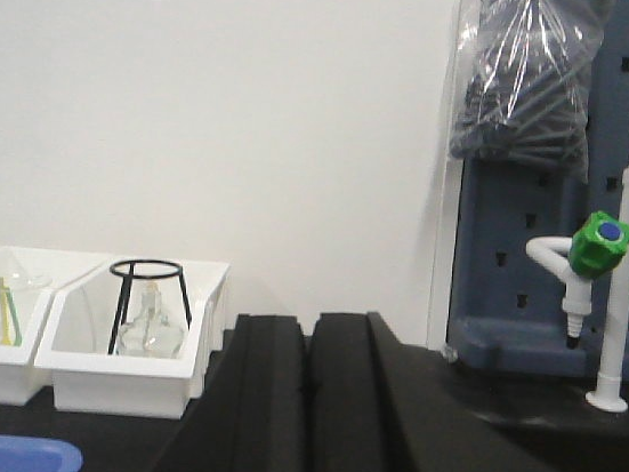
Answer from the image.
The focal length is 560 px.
Q1. For this image, determine the depth of the spot at pixel column 416, row 58.
A1. ~78.3 centimeters

Q2. Depth estimate for the spot at pixel column 115, row 442, please.
A2. ~53.4 centimeters

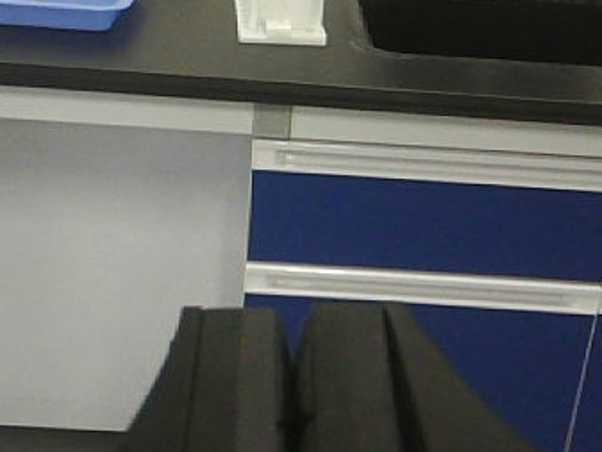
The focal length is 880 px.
Q3. For this image, determine the depth of the spot at pixel column 136, row 118.
A3. ~88.5 centimeters

Q4. Depth estimate for the spot at pixel column 427, row 417, please.
A4. ~9.2 centimeters

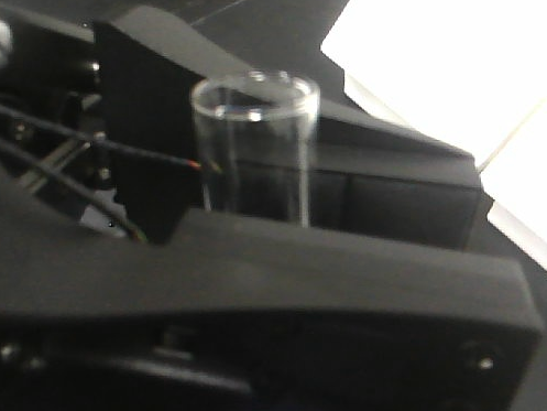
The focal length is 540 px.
Q5. For this image, determine the depth of the spot at pixel column 261, row 204.
A5. ~9.8 centimeters

Q6. Depth estimate for the spot at pixel column 290, row 364, please.
A6. ~6.7 centimeters

